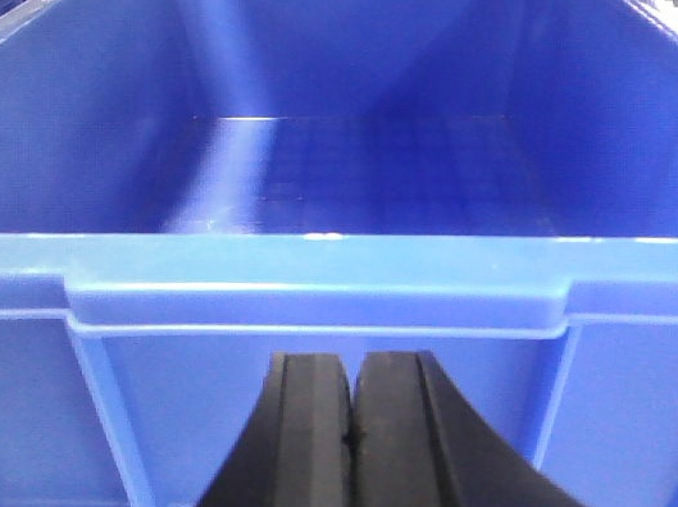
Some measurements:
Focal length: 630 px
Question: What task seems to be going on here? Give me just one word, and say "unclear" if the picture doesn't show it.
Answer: Unclear

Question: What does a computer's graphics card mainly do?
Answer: Renders images for display

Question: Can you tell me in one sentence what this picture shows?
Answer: A dark two-fingered gripper points toward a blue plastic bin that looks empty in the part that can be seen.

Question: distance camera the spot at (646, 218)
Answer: 31.4 centimetres

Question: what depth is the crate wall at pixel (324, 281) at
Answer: 15.6 centimetres

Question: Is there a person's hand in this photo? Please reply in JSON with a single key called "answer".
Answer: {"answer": "no"}

